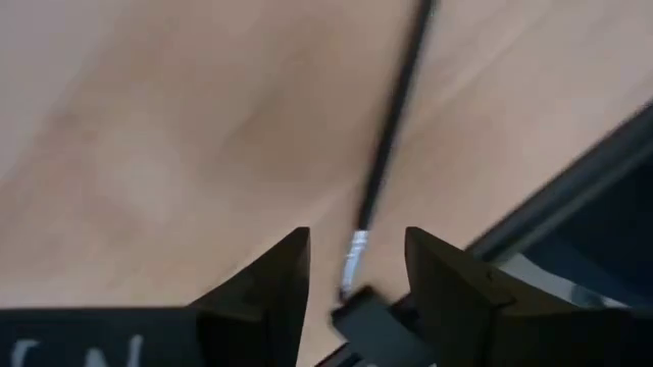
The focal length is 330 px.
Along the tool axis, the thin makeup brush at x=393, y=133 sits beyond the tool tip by 3.5 centimetres.
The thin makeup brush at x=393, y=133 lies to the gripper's right.
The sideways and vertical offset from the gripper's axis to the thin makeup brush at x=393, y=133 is 1.5 centimetres right and 3.0 centimetres up.
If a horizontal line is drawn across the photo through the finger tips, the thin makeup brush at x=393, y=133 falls above it.
